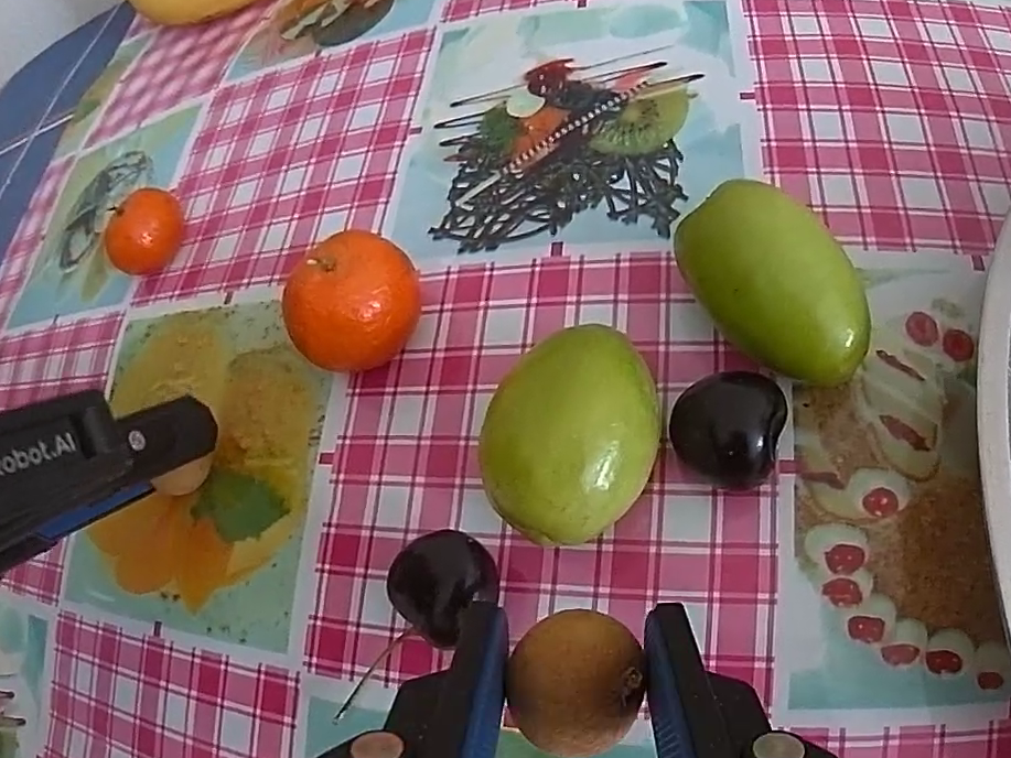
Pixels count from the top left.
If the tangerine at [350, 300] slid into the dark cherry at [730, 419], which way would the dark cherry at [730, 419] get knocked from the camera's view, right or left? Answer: right
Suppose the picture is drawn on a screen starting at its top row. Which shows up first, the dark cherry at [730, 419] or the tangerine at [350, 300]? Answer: the tangerine
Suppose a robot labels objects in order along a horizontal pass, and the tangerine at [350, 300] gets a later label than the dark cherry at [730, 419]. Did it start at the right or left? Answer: right
